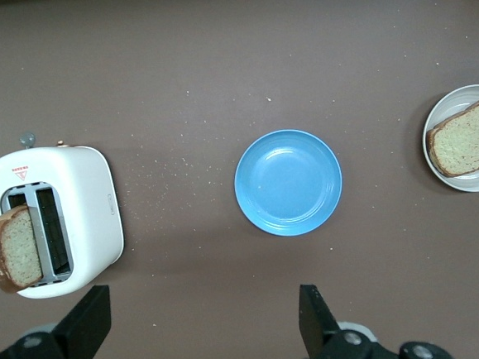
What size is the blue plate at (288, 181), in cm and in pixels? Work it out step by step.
True span ~ 19.6 cm
Opposite edges: (235, 182), (341, 182)
Apparent span = 341 - 235 = 106 px
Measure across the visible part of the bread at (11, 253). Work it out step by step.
True span ~ 10.1 cm
Opposite edges: (3, 214), (19, 289)
Apparent span = sqrt((19 - 3)**2 + (289 - 214)**2) = 77 px
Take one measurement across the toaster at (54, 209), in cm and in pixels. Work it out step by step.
True span ~ 21.5 cm
Opposite edges: (41, 147), (72, 291)
Apparent span = sqrt((72 - 41)**2 + (291 - 147)**2) = 147 px
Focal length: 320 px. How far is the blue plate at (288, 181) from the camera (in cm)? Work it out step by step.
Distance from the camera = focal length * true span / apparent span = 320 * 19.6 / 106 = 59.2 cm
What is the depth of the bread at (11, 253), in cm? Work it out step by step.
Distance from the camera = focal length * true span / apparent span = 320 * 10.1 / 77 = 42.0 cm
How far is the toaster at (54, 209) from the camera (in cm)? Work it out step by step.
Distance from the camera = focal length * true span / apparent span = 320 * 21.5 / 147 = 46.8 cm
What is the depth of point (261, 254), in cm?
62.5
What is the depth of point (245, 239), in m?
0.62
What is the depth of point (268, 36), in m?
0.60
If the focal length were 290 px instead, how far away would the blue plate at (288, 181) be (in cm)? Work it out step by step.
Distance from the camera = focal length * true span / apparent span = 290 * 19.6 / 106 = 53.6 cm
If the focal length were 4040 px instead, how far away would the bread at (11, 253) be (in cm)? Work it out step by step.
Distance from the camera = focal length * true span / apparent span = 4040 * 10.1 / 77 = 529.9 cm
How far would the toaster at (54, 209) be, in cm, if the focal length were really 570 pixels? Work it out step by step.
Distance from the camera = focal length * true span / apparent span = 570 * 21.5 / 147 = 83.4 cm
